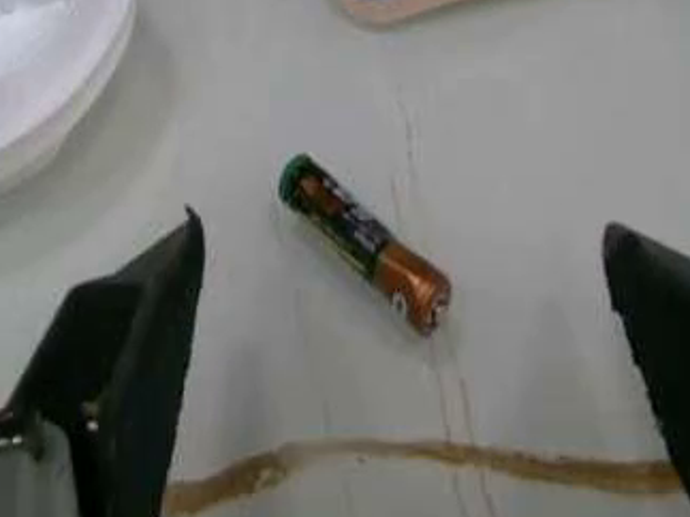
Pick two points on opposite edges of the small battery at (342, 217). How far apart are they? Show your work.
Physical span ≈ 4.4 cm
Edges: (287, 163), (443, 315)
Span in pixels = √((443 - 287)² + (315 - 163)²) = 218 px
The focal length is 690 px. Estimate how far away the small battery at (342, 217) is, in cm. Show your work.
Distance = focal length · physical span / span in pixels = 690 · 4.4 / 218 = 13.9 cm
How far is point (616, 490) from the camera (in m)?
0.116
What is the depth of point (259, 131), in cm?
17.1
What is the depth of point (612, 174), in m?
0.151
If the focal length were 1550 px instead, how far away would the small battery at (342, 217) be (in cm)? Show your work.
Distance = focal length · physical span / span in pixels = 1550 · 4.4 / 218 = 31.3 cm
